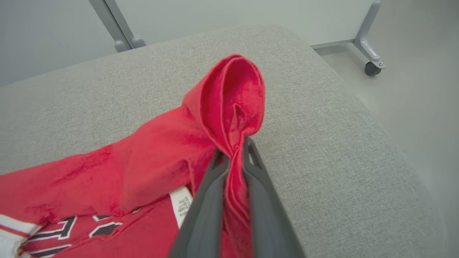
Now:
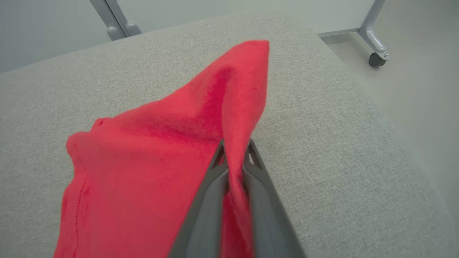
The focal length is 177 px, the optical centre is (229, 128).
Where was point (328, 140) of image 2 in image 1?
[315, 136]
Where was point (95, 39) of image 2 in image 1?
[103, 53]
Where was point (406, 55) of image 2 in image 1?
[402, 64]
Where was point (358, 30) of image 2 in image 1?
[352, 41]
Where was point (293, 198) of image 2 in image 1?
[280, 189]
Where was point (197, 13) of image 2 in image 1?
[198, 28]
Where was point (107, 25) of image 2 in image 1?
[115, 40]
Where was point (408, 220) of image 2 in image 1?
[393, 210]
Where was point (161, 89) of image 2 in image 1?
[161, 93]
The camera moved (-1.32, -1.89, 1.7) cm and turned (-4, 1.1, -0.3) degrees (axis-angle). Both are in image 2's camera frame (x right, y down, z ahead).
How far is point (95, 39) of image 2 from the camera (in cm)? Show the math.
In image 1: (103, 53)
Lens distortion: too large to triangulate
Depth by eye ≈ 60.5 cm
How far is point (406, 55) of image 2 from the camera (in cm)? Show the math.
In image 1: (402, 64)
Lens distortion: too large to triangulate
Depth by eye ≈ 81.4 cm
